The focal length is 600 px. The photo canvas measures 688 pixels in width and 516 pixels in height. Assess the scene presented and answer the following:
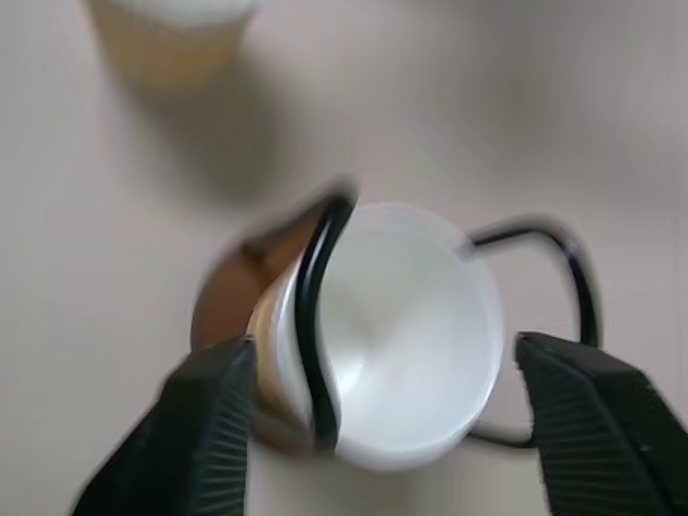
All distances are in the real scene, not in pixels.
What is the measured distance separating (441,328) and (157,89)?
0.494 ft

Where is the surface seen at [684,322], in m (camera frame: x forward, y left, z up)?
(0.339, -0.192, -0.037)

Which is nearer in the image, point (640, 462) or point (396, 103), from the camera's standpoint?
point (640, 462)

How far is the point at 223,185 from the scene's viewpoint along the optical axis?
251 millimetres

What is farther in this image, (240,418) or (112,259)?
(112,259)

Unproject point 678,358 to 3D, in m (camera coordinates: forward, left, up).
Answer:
(0.333, -0.186, -0.057)

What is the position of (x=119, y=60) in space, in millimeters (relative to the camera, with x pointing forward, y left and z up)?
(238, 89, 78)

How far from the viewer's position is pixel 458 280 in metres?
0.191

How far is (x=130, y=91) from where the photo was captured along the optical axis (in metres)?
0.241

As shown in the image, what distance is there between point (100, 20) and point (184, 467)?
0.206m

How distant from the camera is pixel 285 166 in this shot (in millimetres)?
262

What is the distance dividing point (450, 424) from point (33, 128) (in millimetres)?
188

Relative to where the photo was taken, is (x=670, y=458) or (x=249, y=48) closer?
(x=670, y=458)

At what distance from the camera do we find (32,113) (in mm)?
227

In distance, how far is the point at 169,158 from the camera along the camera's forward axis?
0.244 metres

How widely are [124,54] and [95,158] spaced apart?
0.042m

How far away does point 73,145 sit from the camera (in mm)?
231

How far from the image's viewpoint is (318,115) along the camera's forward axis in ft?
0.885

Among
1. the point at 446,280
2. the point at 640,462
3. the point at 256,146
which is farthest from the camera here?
the point at 256,146

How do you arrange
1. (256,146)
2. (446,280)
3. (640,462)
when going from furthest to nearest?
1. (256,146)
2. (446,280)
3. (640,462)

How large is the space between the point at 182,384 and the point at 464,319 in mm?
129

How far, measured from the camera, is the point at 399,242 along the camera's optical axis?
0.634ft

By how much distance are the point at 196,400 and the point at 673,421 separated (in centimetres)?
5.8
